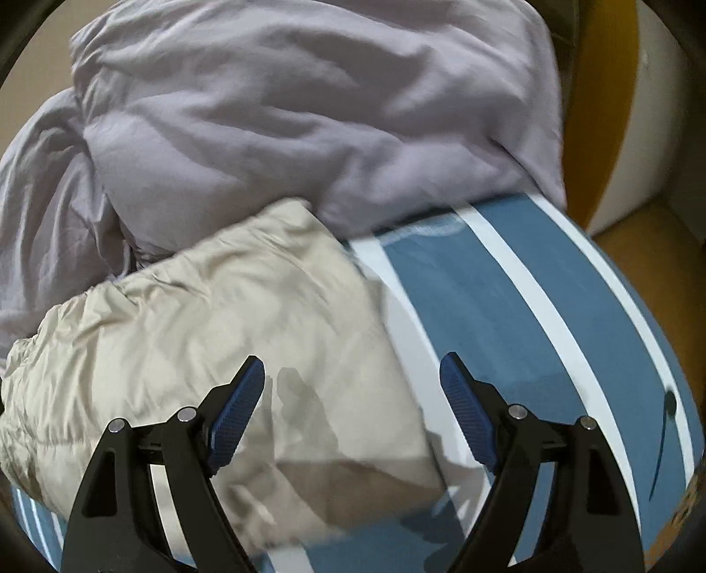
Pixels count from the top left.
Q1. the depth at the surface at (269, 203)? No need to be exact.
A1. Approximately 9 inches

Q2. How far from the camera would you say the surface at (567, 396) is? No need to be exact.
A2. Approximately 6 inches

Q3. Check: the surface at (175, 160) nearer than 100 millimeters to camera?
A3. No

